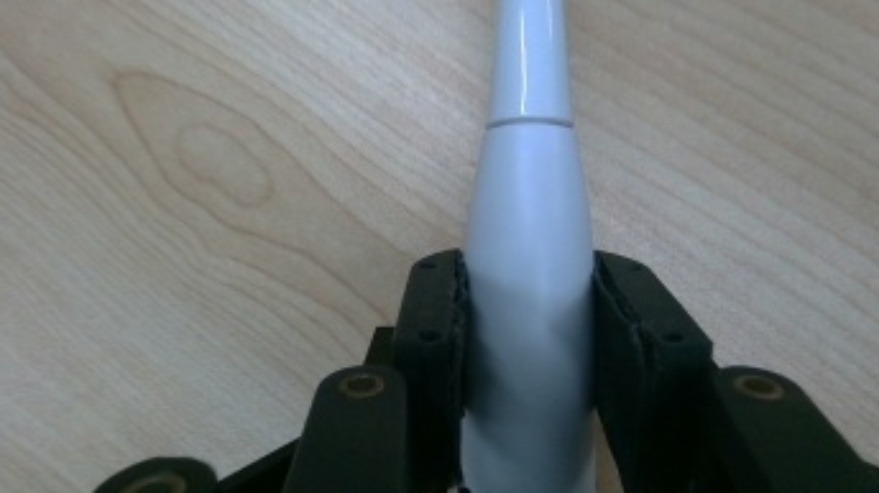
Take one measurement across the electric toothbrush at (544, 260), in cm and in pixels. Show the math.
Physical size ≈ 2.0 cm
Edge pixels: (466, 260), (591, 260)
Size in the image = 591 - 466 = 125 px
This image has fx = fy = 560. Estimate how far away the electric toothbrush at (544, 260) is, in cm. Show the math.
Distance = focal length * physical size / size in the image = 560 * 2.0 / 125 = 9.0 cm
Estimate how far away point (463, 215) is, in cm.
11.9
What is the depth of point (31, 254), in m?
0.124
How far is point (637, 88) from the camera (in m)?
0.118
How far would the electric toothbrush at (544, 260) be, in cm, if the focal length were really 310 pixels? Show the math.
Distance = focal length * physical size / size in the image = 310 * 2.0 / 125 = 5.0 cm
